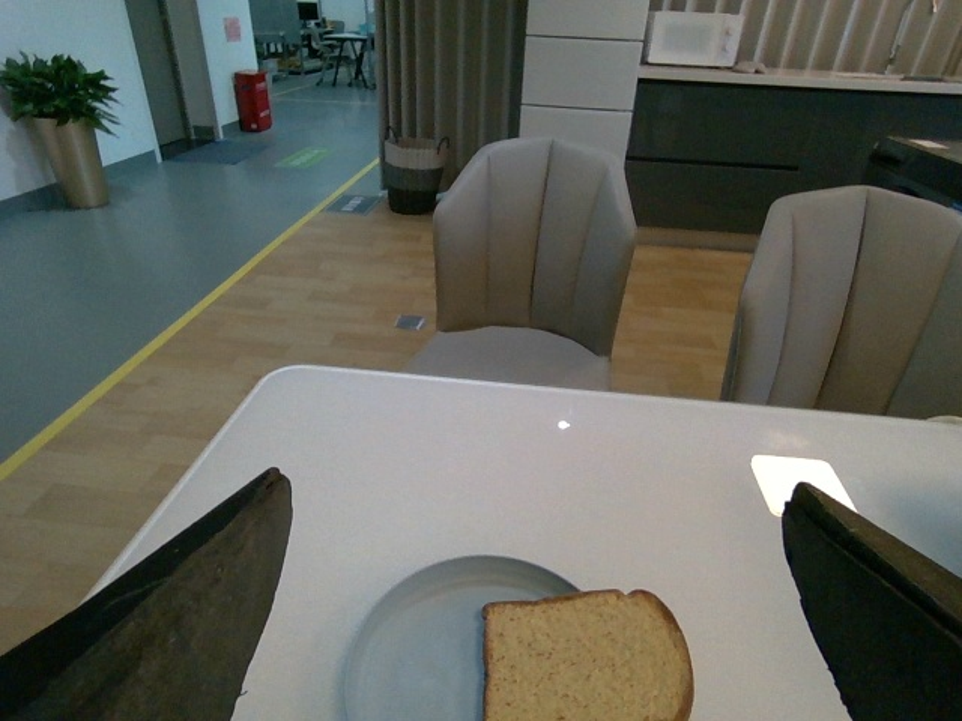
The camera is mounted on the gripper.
I need to move sideways to line up with the plate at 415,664, and the move is 5.6 centimetres left.
I need to move sideways to line up with the bread at 592,654, and the move is 7.0 centimetres right.
For pointing at the plate, the required shift in the wrist image is down.
The distance from the camera to the bread at 592,654 comes out to 41.1 centimetres.
The forward distance from the fingertips along the gripper's axis to the plate is 19.4 centimetres.
In the gripper frame, the vertical correction needed to align with the bread at 592,654 is 30.7 centimetres down.
